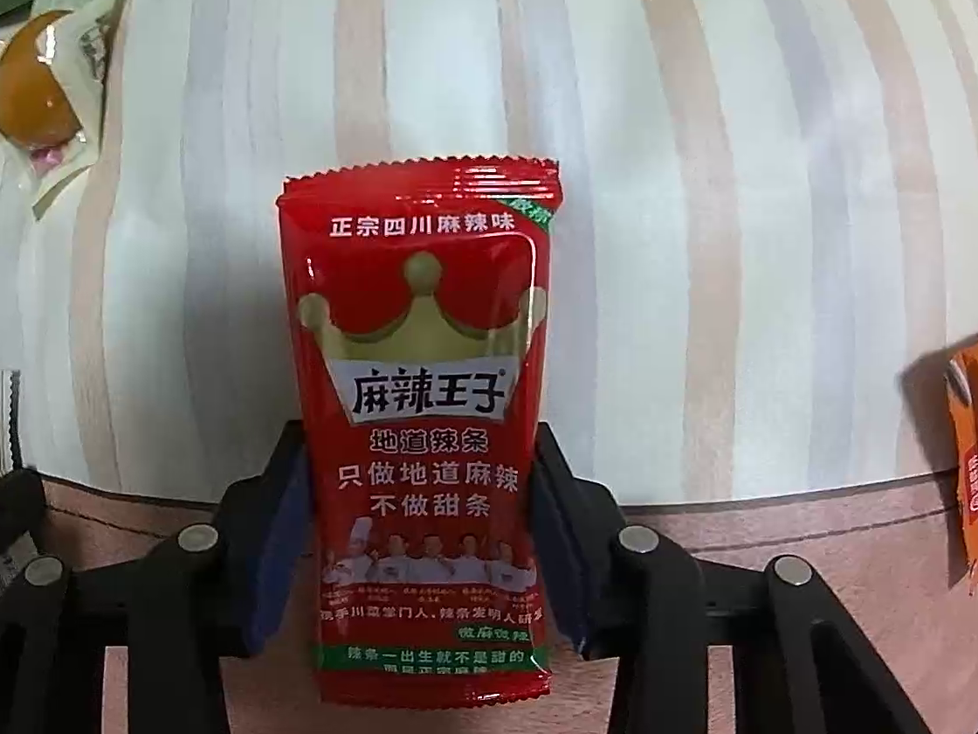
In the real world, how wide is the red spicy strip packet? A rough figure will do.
Approx. 5 cm
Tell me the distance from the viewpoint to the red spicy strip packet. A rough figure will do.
Approx. 10 cm
